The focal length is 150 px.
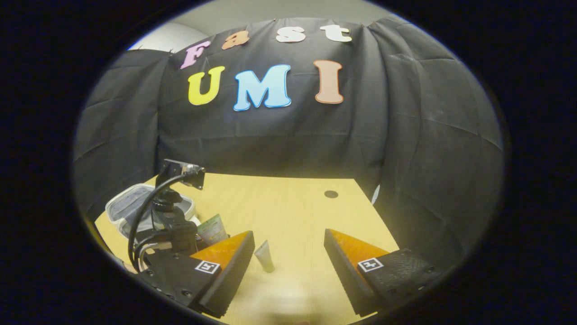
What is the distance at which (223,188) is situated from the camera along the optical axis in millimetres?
561

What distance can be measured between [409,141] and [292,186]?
0.594m

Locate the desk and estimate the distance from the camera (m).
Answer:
[288,203], 0.473 m

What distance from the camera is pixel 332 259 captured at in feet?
0.331

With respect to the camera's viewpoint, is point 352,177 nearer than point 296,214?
No

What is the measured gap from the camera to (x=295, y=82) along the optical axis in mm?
643

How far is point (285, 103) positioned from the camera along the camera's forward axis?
0.690 metres

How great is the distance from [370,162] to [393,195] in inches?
9.61

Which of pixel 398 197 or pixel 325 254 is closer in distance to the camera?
pixel 325 254

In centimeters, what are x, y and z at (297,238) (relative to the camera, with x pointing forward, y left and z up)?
(32.8, -2.0, -20.6)

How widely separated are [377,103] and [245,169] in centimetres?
86.8

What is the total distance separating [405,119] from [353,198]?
0.502m

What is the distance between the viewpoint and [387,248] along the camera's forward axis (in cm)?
24.6

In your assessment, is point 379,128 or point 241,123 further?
point 241,123

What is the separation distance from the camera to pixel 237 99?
0.707 metres

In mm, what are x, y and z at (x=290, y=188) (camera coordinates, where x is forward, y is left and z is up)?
(565, -5, -97)

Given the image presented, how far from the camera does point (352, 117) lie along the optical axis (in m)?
0.672

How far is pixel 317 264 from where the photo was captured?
9.61 inches
